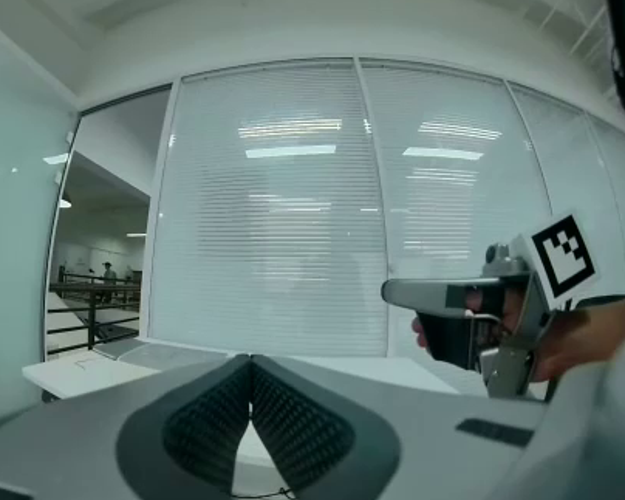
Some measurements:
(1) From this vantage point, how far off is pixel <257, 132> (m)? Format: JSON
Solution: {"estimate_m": 1.050}
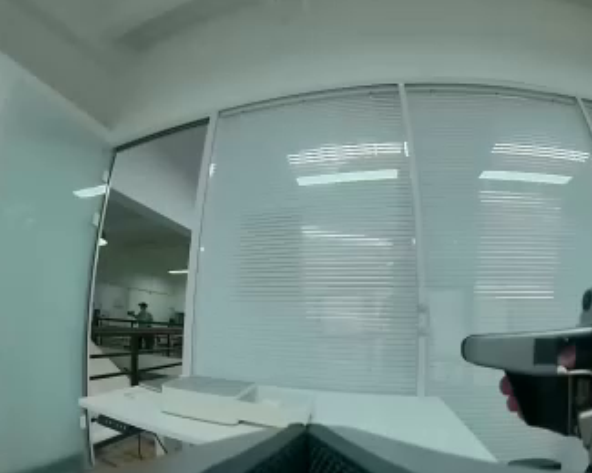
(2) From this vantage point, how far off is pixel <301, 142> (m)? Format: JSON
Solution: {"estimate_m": 1.428}
